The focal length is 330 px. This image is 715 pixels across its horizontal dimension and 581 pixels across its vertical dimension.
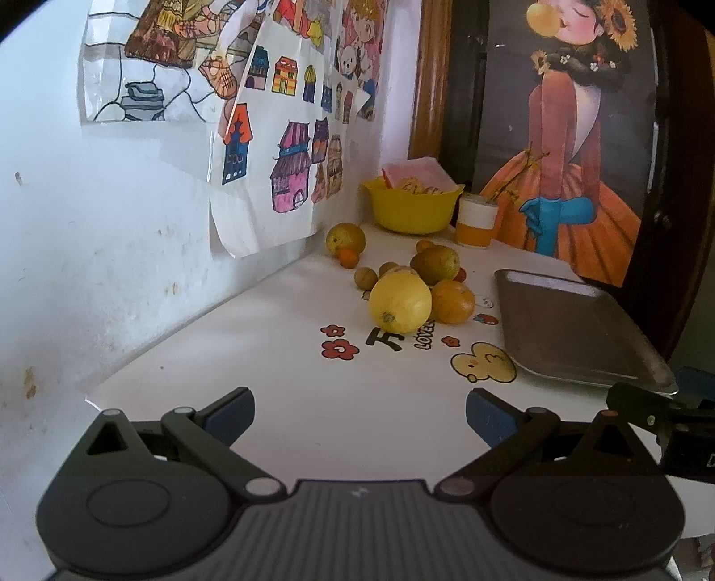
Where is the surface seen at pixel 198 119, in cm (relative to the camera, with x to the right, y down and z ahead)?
(-13.2, -15.6, 21.5)

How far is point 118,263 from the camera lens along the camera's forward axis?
18.5 cm

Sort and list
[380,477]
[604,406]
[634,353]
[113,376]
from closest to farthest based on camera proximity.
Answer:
[380,477], [113,376], [604,406], [634,353]

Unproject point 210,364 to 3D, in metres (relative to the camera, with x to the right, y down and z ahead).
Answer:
(-0.109, 0.040, 0.224)

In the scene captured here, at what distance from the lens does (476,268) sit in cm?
51.8

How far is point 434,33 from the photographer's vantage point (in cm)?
57.3

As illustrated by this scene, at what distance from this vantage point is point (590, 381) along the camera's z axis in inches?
8.89

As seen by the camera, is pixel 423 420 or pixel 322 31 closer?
pixel 423 420

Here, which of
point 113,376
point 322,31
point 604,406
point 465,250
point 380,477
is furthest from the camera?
point 465,250

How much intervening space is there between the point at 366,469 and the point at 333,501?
12.0cm

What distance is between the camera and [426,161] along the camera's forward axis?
0.66m

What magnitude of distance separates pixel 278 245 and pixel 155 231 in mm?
170

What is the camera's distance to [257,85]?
0.26 meters

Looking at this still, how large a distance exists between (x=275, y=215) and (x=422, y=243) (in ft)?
0.88

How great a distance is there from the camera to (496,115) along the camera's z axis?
792 millimetres

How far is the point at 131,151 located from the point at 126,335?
135mm

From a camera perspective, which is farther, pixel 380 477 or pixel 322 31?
pixel 322 31

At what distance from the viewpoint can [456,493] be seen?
0.06 m

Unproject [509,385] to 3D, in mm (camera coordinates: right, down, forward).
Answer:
(119, 61, 241)

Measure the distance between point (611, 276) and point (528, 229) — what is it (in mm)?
343

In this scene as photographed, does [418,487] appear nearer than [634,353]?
Yes

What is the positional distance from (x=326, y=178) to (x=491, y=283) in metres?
0.29

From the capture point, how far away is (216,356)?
0.23 m
